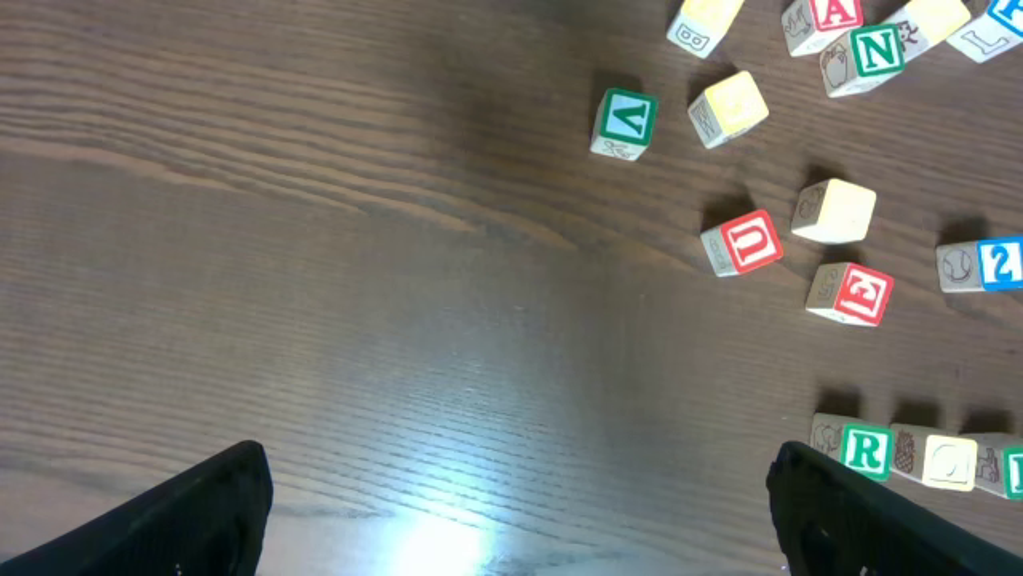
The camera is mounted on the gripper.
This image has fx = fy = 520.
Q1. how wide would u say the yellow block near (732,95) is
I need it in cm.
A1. 2.9

